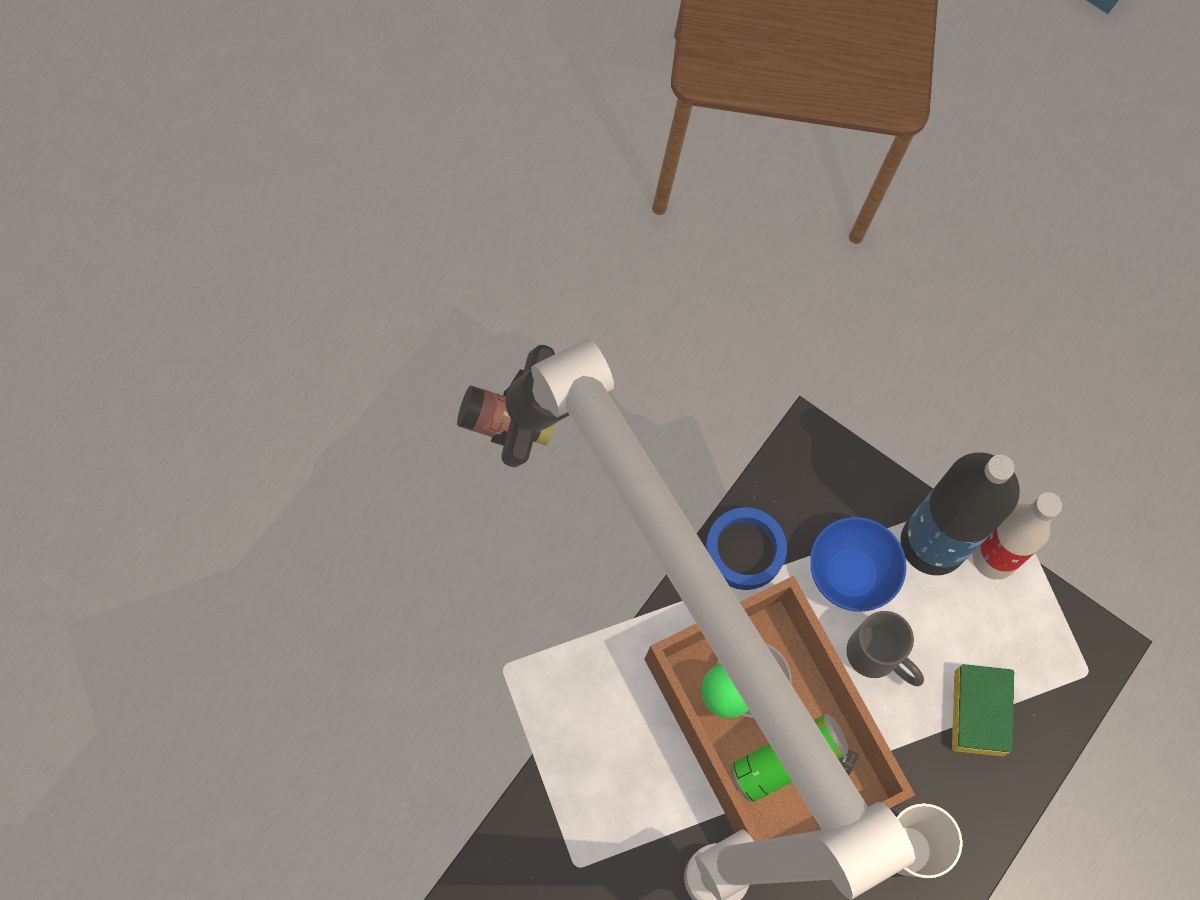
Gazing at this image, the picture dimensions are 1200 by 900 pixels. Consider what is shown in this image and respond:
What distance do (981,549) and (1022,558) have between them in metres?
0.074

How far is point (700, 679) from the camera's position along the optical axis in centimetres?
234.2

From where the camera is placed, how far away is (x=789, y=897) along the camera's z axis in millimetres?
2268

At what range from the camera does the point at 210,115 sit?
358.4 centimetres

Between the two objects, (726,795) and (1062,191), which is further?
(1062,191)

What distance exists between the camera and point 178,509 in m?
3.333

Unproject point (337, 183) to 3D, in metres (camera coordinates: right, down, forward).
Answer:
(-0.495, -0.502, 3.559)

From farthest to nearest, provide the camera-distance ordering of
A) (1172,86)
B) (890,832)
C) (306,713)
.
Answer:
(1172,86) → (306,713) → (890,832)

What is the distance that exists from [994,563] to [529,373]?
29.24 inches

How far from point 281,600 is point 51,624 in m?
0.393

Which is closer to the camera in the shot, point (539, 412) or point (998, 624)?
point (539, 412)

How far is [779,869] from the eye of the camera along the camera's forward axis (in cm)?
181.3

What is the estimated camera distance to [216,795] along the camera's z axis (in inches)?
125.15

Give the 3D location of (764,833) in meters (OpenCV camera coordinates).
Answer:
(0.199, 0.465, 2.287)

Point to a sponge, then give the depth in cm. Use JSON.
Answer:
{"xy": [983, 710], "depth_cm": 232.4}

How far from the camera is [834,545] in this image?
2.404 meters

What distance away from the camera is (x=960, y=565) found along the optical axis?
2419 mm

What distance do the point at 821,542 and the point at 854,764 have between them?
0.292 m
